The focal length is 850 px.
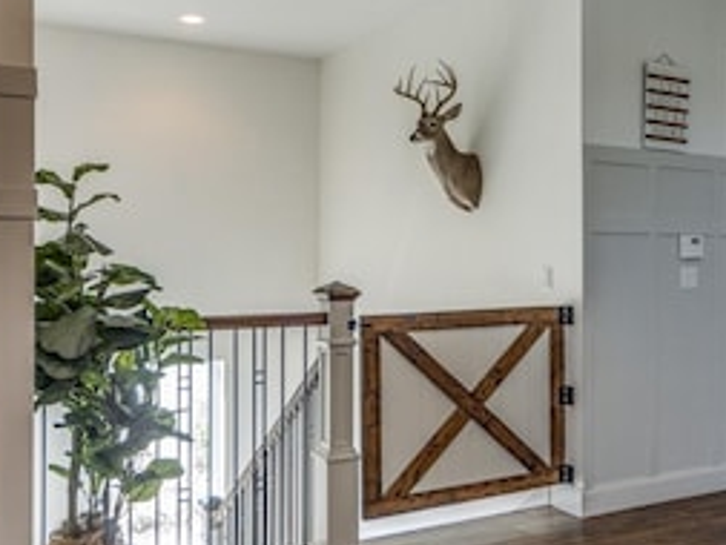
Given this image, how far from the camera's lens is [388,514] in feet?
12.8

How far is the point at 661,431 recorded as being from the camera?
439cm

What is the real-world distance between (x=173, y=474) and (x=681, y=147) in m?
3.05

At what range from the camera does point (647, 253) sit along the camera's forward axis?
14.2ft

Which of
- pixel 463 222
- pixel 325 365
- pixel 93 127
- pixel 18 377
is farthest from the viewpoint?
pixel 93 127

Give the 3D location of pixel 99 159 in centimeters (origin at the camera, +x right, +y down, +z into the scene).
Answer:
(-194, -85, 642)

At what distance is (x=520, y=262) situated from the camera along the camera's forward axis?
457 cm

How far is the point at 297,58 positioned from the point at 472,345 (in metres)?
3.74

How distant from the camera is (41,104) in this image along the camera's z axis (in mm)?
6120

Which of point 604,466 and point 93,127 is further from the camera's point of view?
point 93,127

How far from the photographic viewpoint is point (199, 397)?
704 cm

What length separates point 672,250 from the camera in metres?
4.41

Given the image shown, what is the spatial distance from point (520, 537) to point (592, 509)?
1.71 feet

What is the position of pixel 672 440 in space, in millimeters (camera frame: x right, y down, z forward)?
(1663, 893, 4426)

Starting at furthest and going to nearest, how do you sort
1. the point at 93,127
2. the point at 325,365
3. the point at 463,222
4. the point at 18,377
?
the point at 93,127 > the point at 463,222 > the point at 325,365 > the point at 18,377

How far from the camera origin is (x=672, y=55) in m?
4.37

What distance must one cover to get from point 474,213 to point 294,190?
8.05ft

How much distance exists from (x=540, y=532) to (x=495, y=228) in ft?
5.58

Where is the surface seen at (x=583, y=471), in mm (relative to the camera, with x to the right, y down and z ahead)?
(1105, 986, 4143)

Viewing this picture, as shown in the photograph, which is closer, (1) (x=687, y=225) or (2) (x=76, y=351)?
(2) (x=76, y=351)

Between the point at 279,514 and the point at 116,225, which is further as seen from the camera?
the point at 116,225

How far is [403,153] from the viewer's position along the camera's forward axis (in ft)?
19.2

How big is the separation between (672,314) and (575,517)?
3.92ft
